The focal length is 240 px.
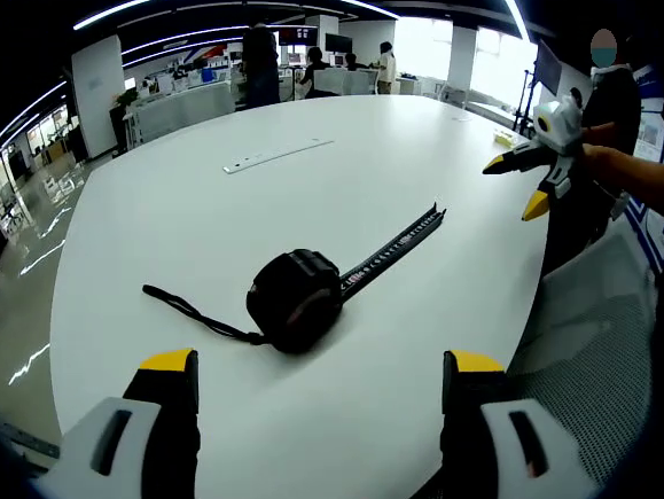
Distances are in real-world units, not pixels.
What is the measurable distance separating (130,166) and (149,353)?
0.68 metres

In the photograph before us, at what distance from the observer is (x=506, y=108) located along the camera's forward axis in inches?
133.55

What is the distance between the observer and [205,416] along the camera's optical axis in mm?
160

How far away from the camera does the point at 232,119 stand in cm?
81.1

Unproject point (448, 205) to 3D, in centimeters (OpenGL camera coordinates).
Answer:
(21.8, 8.1, -41.2)

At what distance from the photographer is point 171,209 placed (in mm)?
372

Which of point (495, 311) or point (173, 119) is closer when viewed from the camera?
point (495, 311)

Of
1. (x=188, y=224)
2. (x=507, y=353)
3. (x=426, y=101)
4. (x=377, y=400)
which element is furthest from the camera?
(x=426, y=101)

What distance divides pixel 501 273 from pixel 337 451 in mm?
314

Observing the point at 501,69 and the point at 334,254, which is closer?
the point at 334,254

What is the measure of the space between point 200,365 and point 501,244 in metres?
0.46

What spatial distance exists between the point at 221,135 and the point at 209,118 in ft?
1.15

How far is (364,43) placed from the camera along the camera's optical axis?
15.610 feet

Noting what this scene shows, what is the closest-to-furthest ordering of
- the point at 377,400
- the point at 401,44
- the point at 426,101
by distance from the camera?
1. the point at 377,400
2. the point at 426,101
3. the point at 401,44

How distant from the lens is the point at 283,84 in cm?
303.1

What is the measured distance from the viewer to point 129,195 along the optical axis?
413 millimetres

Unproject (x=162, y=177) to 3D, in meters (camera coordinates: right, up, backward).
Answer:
(-0.413, 0.173, -0.468)

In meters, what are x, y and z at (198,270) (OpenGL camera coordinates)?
(-0.172, -0.027, -0.281)

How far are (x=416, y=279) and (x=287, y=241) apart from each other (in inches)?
6.94

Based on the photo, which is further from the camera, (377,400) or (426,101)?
(426,101)

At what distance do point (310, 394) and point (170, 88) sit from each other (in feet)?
18.91

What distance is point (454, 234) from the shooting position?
35.2 cm

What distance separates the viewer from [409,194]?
0.43 metres
